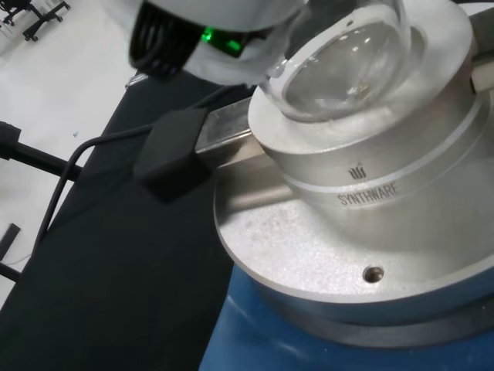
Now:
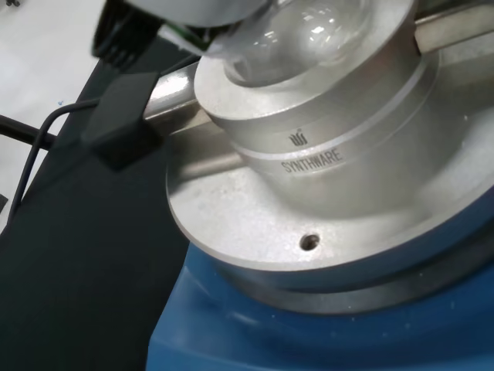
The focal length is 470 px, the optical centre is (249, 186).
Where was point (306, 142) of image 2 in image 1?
[364, 176]
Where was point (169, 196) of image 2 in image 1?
[219, 227]
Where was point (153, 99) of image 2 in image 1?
[203, 134]
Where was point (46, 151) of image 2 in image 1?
[72, 182]
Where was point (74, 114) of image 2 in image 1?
[99, 146]
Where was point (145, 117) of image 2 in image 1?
[196, 150]
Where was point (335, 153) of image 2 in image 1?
[393, 187]
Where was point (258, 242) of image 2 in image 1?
[317, 273]
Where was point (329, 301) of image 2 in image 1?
[388, 334]
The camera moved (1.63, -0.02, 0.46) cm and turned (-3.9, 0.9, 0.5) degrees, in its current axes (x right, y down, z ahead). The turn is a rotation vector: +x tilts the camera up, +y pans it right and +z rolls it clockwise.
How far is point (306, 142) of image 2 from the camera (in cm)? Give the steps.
In image 1: (364, 176)
Lens distortion: small
Without the rotation = (364, 176) rotated by (3.9, -0.9, -0.5) degrees = (356, 143)
Parallax in x = 356 − 306 = 50 px
Pixels from centre = 356 − 249 = 107 px
Depth = (focal length × move right − pixels from centre × move ahead) ÷ parallax = (470 × 1.63 − 107 × 0.46) ÷ 50 = (766.1 − 49.22) ÷ 50 = 716.88 ÷ 50 = 14.3 cm
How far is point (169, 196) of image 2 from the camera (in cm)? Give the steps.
In image 1: (219, 227)
Lens distortion: small
Without the rotation = (219, 227) rotated by (3.9, -0.9, -0.5) degrees = (212, 195)
Parallax in x = 212 − 169 = 43 px
Pixels from centre = 212 − 249 = -37 px
Depth = (focal length × move right − pixels from centre × move ahead) ÷ parallax = (470 × 1.63 − (-37) × 0.46) ÷ 43 = (766.1 − (-17.02)) ÷ 43 = 783.12 ÷ 43 = 18.2 cm
